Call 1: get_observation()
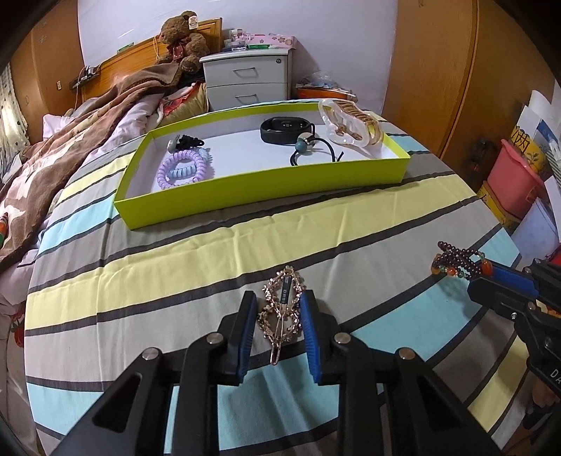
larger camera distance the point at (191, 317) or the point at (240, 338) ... point at (191, 317)
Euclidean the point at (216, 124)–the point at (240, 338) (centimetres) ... 26.1
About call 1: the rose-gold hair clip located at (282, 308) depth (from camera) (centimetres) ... 12.5
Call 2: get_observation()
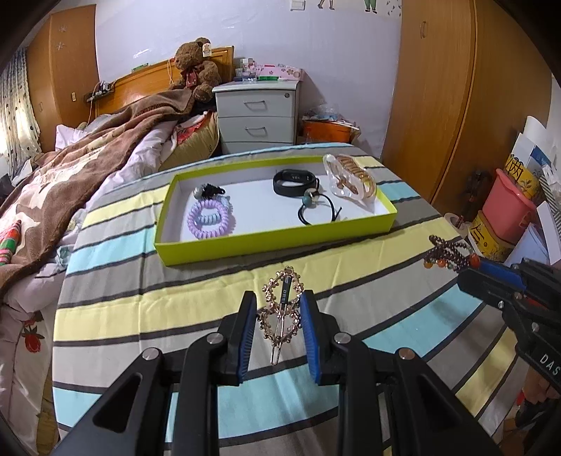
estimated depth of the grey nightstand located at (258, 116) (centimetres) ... 91.7
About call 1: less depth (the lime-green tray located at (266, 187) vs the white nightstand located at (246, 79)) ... lime-green tray
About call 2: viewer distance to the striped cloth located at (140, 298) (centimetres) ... 18.6
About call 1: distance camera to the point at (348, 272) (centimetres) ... 14.1
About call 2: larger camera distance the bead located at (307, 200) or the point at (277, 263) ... bead located at (307, 200)
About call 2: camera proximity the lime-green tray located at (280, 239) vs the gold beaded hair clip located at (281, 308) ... gold beaded hair clip
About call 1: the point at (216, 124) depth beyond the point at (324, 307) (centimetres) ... 11.8
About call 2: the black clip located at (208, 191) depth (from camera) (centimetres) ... 27.0
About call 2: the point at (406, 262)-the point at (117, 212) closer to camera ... point at (406, 262)
